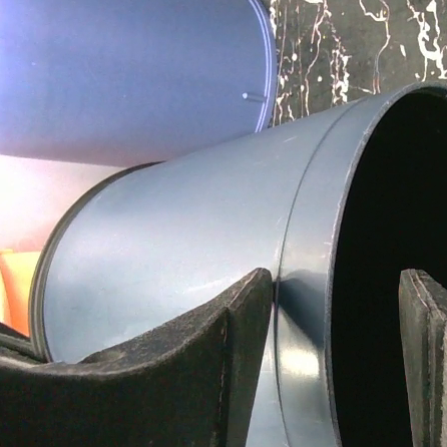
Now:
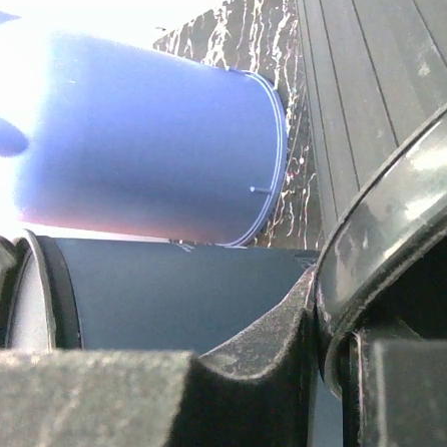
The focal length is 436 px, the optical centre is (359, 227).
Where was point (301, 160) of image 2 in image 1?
[294, 57]
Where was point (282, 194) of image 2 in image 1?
[277, 100]
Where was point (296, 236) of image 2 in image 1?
hidden
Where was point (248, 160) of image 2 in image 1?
[235, 63]
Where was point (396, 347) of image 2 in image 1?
on the gripper
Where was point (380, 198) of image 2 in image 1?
moved
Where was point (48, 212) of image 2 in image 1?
[20, 128]
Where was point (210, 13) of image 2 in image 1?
out of view
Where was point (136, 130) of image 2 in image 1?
[107, 24]
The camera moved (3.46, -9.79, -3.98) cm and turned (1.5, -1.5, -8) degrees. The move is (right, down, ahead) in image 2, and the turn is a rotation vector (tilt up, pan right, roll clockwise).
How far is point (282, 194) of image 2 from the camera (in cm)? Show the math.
In image 1: (277, 100)
Lens distortion: small
Corrected for the turn = (277, 100) rotated by (-1.5, 1.5, 8) degrees = (307, 104)
Parallax in y = 104 - 194 = -90 px
Pixels from centre = 104 - 227 = -123 px
Depth = (focal length * move down - pixels from centre * move ahead) / parallax = (436 * (-9.79) - (-123) * (-3.98)) / (-90) = (-4268.44 - 489.54) / (-90) = -4757.98 / (-90) = 52.9 cm
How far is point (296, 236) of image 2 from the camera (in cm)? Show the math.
In image 1: hidden, so can't triangulate
Estimated depth: about 49.9 cm
